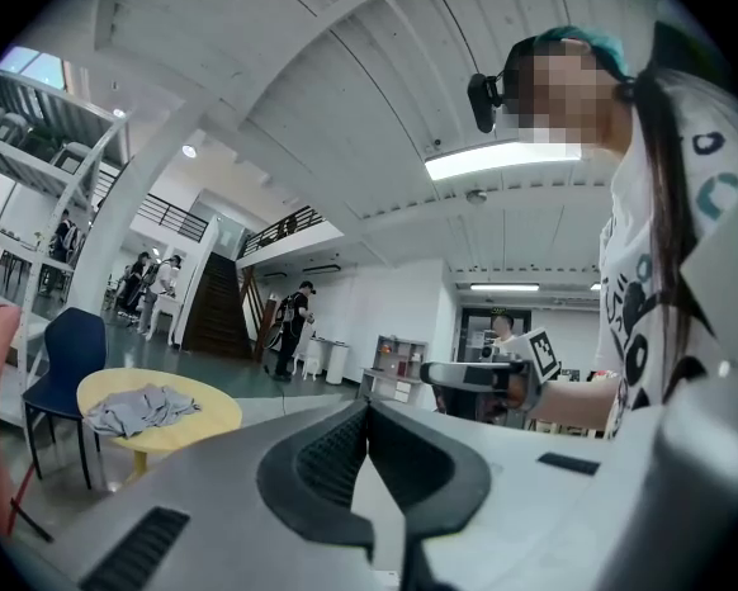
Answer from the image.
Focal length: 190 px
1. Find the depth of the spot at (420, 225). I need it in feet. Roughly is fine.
9 feet
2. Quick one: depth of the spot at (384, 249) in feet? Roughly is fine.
11 feet
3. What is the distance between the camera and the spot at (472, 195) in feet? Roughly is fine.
5 feet
